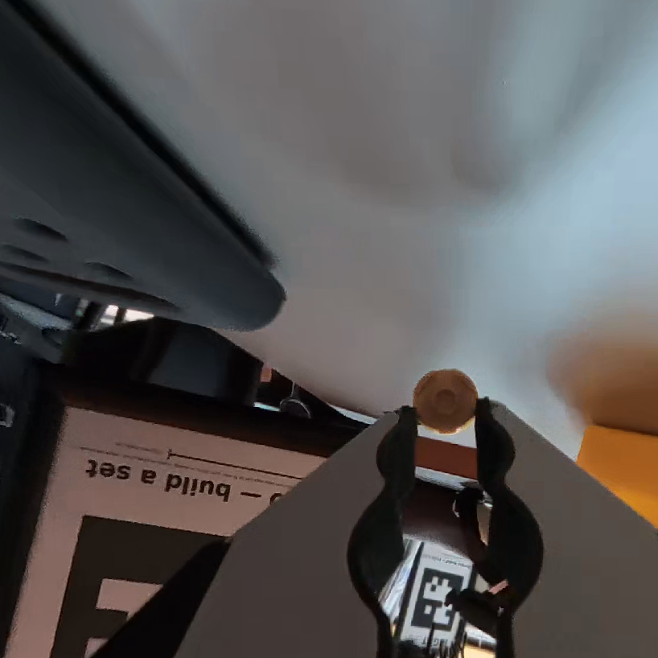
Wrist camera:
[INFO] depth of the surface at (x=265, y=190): 15cm
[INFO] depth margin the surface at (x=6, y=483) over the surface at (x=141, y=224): 28cm
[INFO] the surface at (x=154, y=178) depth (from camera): 14cm
